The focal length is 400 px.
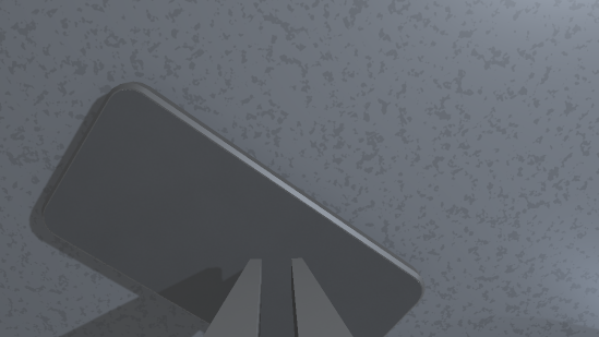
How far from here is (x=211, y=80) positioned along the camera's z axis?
145 millimetres

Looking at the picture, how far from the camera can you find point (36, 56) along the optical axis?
139 mm

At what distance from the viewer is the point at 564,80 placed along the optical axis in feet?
0.496

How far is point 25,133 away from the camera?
0.483 ft

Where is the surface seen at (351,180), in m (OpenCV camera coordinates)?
(0.021, 0.005, 0.160)

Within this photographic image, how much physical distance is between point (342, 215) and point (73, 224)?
106mm

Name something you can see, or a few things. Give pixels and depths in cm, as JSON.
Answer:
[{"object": "phone", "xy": [213, 219], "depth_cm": 15.3}]

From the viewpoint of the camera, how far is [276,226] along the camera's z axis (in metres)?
0.155

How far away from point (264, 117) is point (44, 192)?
93 mm

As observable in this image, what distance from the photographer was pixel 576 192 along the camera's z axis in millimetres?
166

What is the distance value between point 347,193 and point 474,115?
0.056 metres

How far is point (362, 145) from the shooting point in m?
0.155

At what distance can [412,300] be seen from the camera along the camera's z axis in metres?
0.169

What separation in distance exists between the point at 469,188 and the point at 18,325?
20.5 centimetres

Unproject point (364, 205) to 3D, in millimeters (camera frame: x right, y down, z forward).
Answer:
(26, 15, 163)
